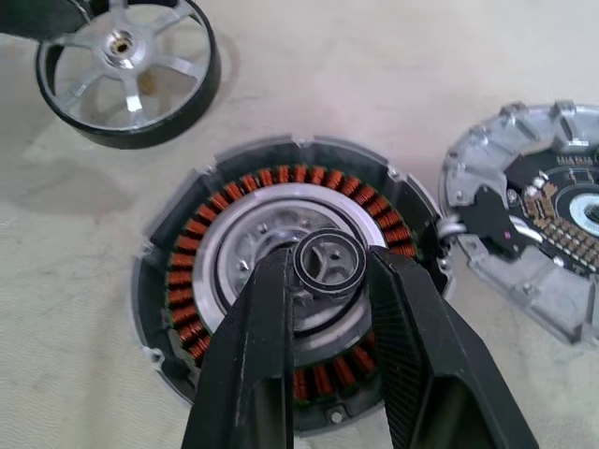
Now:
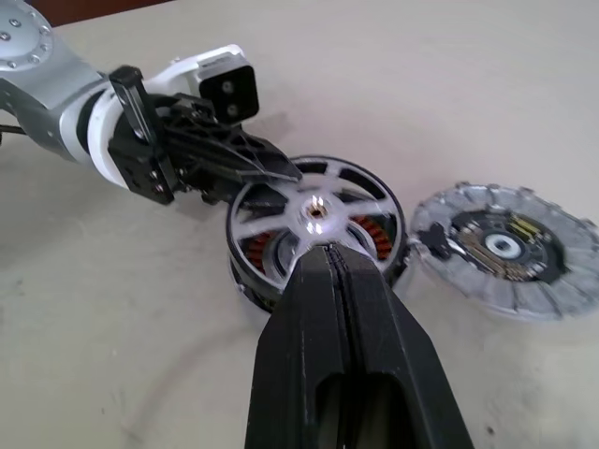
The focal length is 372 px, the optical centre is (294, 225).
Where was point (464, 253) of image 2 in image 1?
[541, 239]
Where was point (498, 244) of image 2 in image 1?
[590, 213]
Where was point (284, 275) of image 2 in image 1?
hidden
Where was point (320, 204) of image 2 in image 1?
moved
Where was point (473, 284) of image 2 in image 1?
[573, 308]
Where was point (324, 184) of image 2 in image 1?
moved
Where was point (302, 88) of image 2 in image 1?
out of view
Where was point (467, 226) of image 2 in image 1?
[532, 184]
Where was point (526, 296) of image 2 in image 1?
out of view
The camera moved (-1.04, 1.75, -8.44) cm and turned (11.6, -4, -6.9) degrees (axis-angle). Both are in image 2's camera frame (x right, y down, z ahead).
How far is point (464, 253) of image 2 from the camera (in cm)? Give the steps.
In image 1: (541, 239)
Lens distortion: small
With the camera's turn undone = (541, 239) rotated by (-11.6, 4, 6.9) degrees = (582, 353)
Disparity in x = 582 - 464 = 118 px
Pixels from centre = 582 - 294 = 288 px
Depth = (focal length * move right - pixels from centre * move ahead) / disparity = (372 * (-1.04) - 288 * (-8.44)) / 118 = (-386.88 - (-2430.72)) / 118 = 2043.84 / 118 = 17.3 cm
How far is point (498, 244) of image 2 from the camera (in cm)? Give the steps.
In image 1: (590, 213)
Lens distortion: small
With the camera's turn undone = (590, 213) rotated by (-11.6, 4, 6.9) degrees = (638, 331)
Disparity in x = 638 - 498 = 140 px
Pixels from centre = 638 - 294 = 344 px
Depth = (focal length * move right - pixels from centre * move ahead) / disparity = (372 * (-1.04) - 344 * (-8.44)) / 140 = (-386.88 - (-2903.36)) / 140 = 2516.48 / 140 = 18.0 cm
